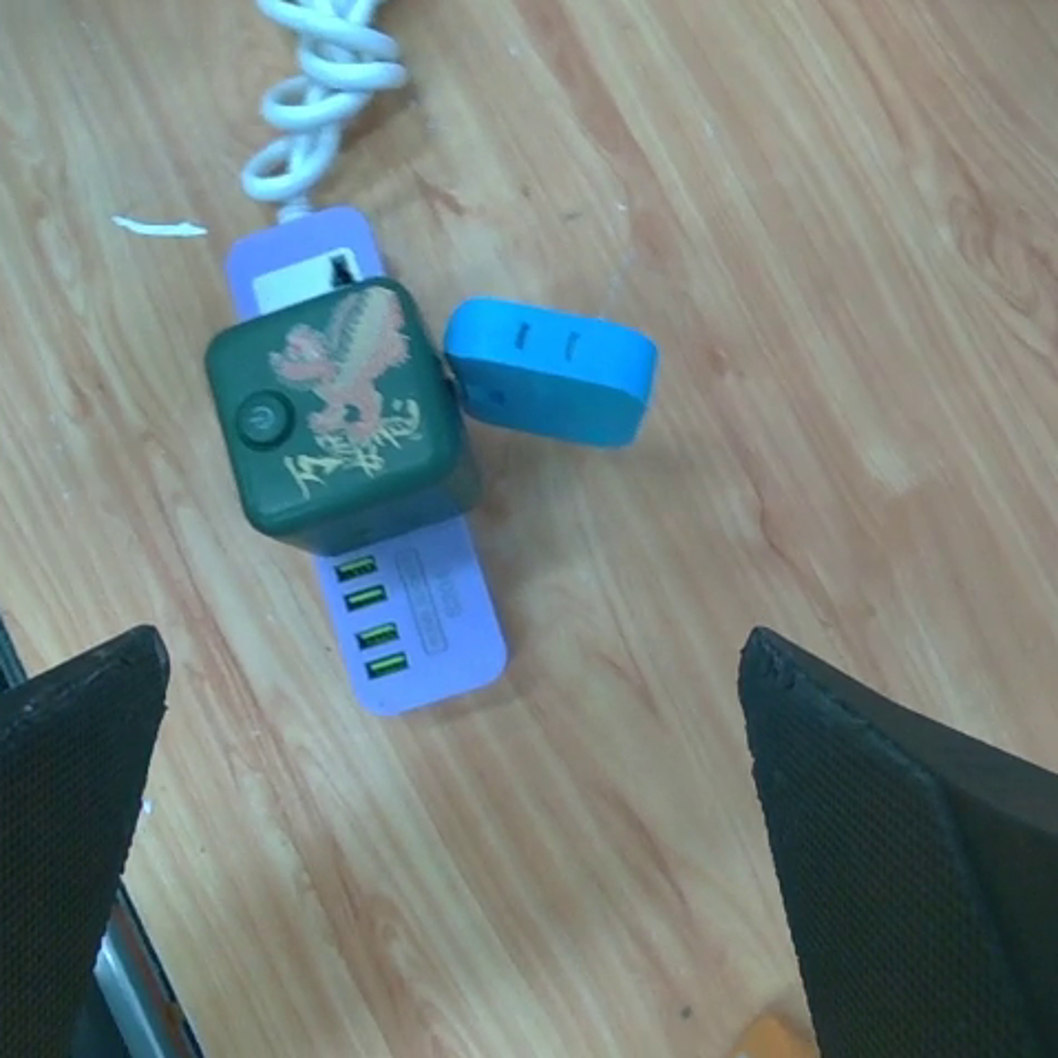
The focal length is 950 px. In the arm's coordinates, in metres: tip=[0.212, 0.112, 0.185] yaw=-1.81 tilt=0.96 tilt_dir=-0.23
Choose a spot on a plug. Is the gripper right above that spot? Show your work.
Plug: pixel (334, 409)
Where the gripper would land: (477, 632)
Gap right in the picture ≈ -0.033 m
Gap up in the picture ≈ 0.056 m
Picture right, in the arm's axes = (cos(yaw), sin(yaw)) = (cos(-1.81), sin(-1.81)) = (-0.237, -0.972)
Picture up, in the arm's axes = (-sin(yaw), cos(yaw)) = (0.972, -0.237)
Move = gap right × picture right + gap up × picture up = -0.033 × (-0.237, -0.972) + 0.056 × (0.972, -0.237) = (0.062, 0.019) m
Goal = tip + move = (0.212, 0.112) + (0.062, 0.019) = (0.274, 0.131) m
Distance to move = √(0.062² + 0.019²) = 0.065 m
Lined up (within 0.02 m)? 0.065 ≥ 0.02, so no
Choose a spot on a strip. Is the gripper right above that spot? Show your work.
Strip: pixel (411, 619)
Where the gripper would land: (477, 632)
Gap right in the picture ≈ -0.021 m
Gap up in the picture ≈ 0.004 m
Picture right, in the arm's axes = (cos(yaw), sin(yaw)) = (cos(-1.81), sin(-1.81)) = (-0.237, -0.972)
Picture up, in the arm's axes = (-sin(yaw), cos(yaw)) = (0.972, -0.237)
Move = gap right × picture right + gap up × picture up = -0.021 × (-0.237, -0.972) + 0.004 × (0.972, -0.237) = (0.009, 0.019) m
Goal = tip + move = (0.212, 0.112) + (0.009, 0.019) = (0.221, 0.131) m
Distance to move = √(0.009² + 0.019²) = 0.021 m
Lined up (within 0.02 m)? 0.021 ≥ 0.02, so no
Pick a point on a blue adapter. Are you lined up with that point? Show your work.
Blue adapter: pixel (551, 369)
Where the gripper would land: (477, 632)
Gap right in the picture ≈ 0.020 m
Gap up in the picture ≈ 0.067 m
Picture right, in the arm's axes = (cos(yaw), sin(yaw)) = (cos(-1.81), sin(-1.81)) = (-0.237, -0.972)
Picture up, in the arm's axes = (-sin(yaw), cos(yaw)) = (0.972, -0.237)
Move = gap right × picture right + gap up × picture up = 0.020 × (-0.237, -0.972) + 0.067 × (0.972, -0.237) = (0.060, -0.035) m
Goal = tip + move = (0.212, 0.112) + (0.060, -0.035) = (0.272, 0.077) m
Distance to move = √(0.060² + (-0.035)²) = 0.069 m
Lined up (within 0.02 m)? 0.069 ≥ 0.02, so no
